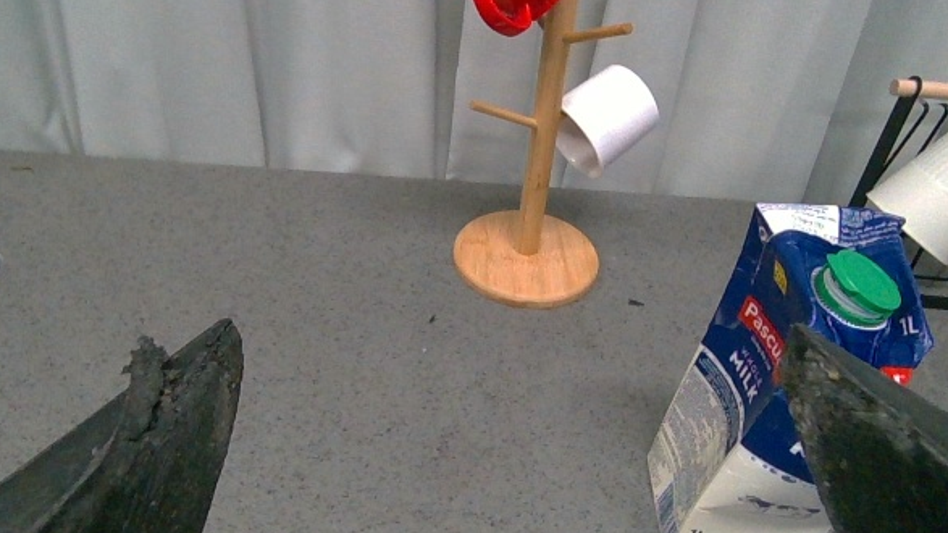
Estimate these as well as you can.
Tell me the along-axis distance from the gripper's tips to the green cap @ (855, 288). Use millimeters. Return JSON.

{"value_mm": 131}

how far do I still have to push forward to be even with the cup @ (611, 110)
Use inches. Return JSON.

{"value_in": 15.8}

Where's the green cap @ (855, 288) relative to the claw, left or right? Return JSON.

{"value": "right"}

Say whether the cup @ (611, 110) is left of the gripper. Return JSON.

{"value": false}

